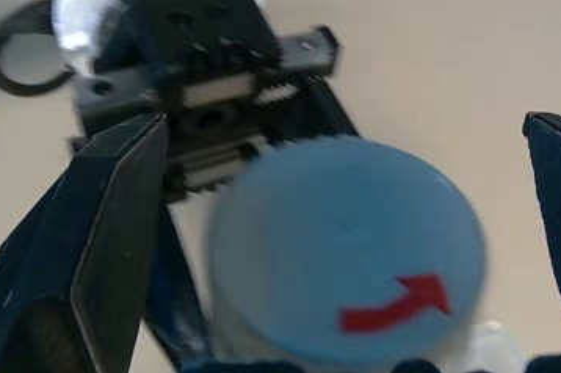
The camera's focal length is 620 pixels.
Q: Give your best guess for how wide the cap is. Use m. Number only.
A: 0.050
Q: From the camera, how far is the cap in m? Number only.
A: 0.111
